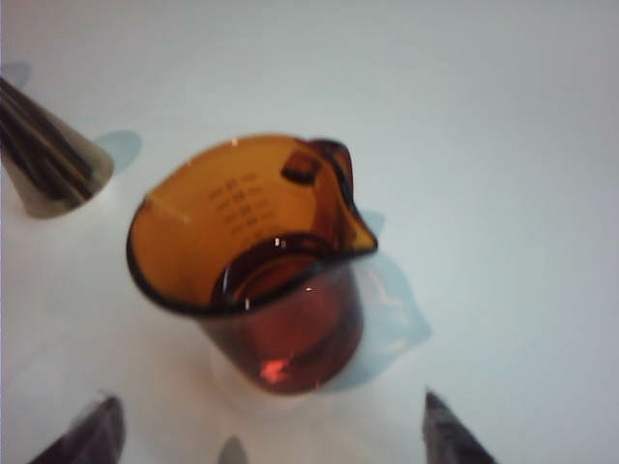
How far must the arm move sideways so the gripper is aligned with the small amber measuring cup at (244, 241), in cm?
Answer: Left by 1.7 centimeters.
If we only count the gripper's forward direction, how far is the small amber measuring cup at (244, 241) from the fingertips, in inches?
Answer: Approx. 2.6 inches.
